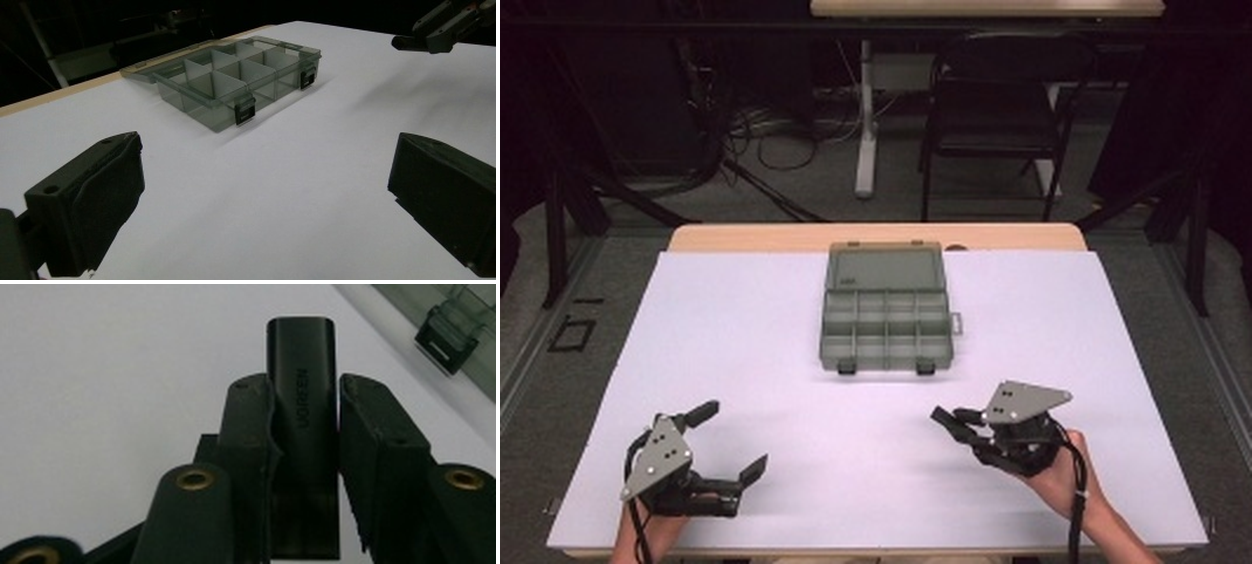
What's the depth to the surface at (x=378, y=528), in mm?
76
Is the surface at (x=391, y=386) in front of the surface at (x=407, y=459), as seen from the camera? (Y/N)
N
How far is the surface at (x=313, y=394) from the surface at (x=378, y=528), in mm?
29
Which has more distance from the camera: the surface at (x=415, y=311) or the surface at (x=313, y=394)?
surface at (x=415, y=311)
At what distance from the camera does the surface at (x=202, y=285) appear, in mm?
237
How far away does the surface at (x=452, y=377) sit from the point where this was shot, in mm?
214
